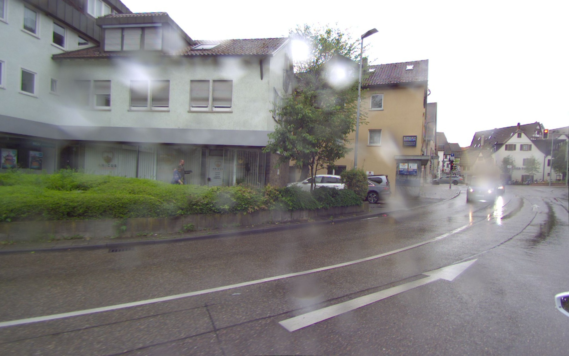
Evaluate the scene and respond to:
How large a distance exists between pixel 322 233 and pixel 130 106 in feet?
37.3

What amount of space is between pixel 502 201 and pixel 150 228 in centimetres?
2117

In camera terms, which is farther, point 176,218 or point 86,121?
point 86,121

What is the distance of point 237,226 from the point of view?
8.59 metres

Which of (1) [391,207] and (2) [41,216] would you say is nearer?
(2) [41,216]

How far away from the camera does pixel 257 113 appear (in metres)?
13.7

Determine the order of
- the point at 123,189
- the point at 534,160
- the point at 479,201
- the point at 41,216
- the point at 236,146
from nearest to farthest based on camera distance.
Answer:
the point at 41,216
the point at 123,189
the point at 236,146
the point at 479,201
the point at 534,160

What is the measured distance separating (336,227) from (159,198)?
22.0 ft

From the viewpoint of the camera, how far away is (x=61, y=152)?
1556 centimetres

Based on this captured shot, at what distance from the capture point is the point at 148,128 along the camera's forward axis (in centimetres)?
1369

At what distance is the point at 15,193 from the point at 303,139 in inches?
315

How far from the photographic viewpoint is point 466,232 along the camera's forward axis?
8555 mm

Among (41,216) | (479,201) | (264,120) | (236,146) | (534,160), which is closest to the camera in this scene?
(41,216)

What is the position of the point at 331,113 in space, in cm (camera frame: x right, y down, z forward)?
(165, -236, 1076)

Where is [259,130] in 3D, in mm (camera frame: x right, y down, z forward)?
(-1190, -2117, 12866)

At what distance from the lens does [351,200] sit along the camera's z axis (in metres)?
12.2

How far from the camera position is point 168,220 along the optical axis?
25.7 ft

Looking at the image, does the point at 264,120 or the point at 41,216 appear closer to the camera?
the point at 41,216

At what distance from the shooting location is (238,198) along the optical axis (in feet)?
29.2

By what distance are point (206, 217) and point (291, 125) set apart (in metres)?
4.77

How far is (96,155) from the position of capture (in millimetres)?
15267

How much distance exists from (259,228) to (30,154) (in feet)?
43.1

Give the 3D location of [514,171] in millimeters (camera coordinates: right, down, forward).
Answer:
(48026, -1671, 61663)
